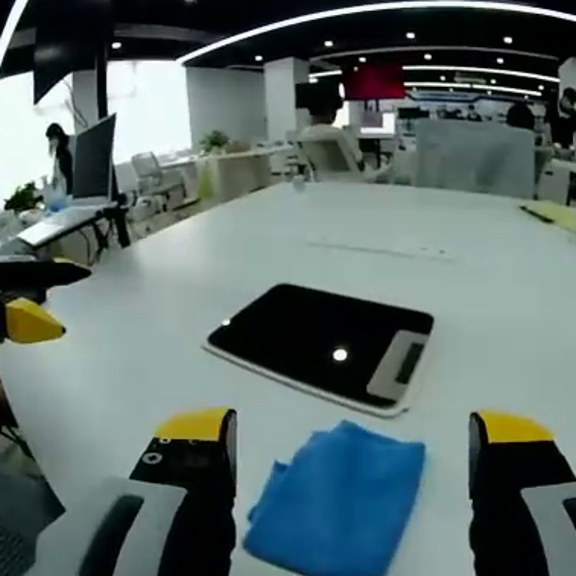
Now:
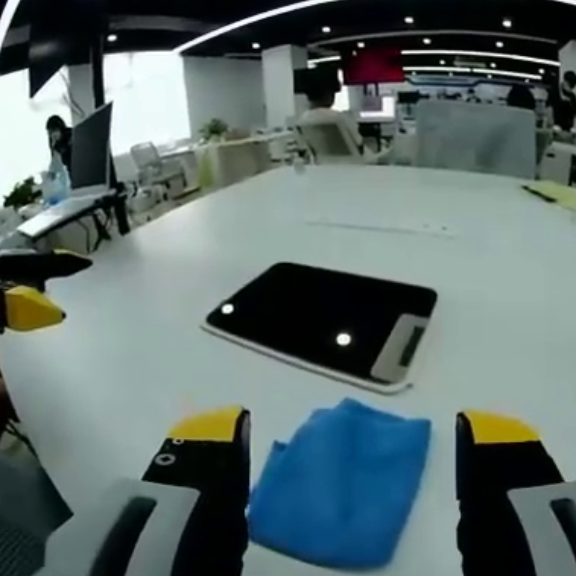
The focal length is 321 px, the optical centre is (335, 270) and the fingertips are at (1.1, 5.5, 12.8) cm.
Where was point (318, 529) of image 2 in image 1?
[317, 546]
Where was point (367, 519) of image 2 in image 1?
[364, 537]
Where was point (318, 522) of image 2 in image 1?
[317, 539]
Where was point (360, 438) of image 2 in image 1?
[358, 460]
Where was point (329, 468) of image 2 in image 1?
[328, 488]
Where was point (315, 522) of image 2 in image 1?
[314, 539]
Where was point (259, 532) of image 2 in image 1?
[259, 548]
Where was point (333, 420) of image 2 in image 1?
[331, 442]
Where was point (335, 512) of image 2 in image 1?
[332, 530]
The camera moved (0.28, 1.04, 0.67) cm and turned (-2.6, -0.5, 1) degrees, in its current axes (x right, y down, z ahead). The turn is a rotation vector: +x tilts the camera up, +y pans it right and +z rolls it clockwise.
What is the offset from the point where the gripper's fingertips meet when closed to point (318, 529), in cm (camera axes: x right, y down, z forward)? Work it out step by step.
In image 1: (317, 546)
Lens distortion: too large to triangulate
Estimated depth ~ 13.8 cm
Right of the camera ~ -1.0 cm
Down from the camera ~ 14.7 cm
From the fingertips = (right, down, depth) - fingertips = (-1.0, 14.7, 13.8) - (1.1, 5.5, 12.8) = (-2.1, 9.2, 1.0) cm
Would the fingertips close on that exact spot? no
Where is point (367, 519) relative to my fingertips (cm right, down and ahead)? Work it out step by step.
In image 1: (364, 537)
Lens distortion: too large to triangulate
Estimated depth ~ 14.4 cm
Right of the camera ~ 1.8 cm
Down from the camera ~ 14.3 cm
From the fingertips = (right, down, depth) - fingertips = (1.8, 14.3, 14.4) - (1.1, 5.5, 12.8) = (0.7, 8.8, 1.6) cm
Would the fingertips close on that exact spot? no
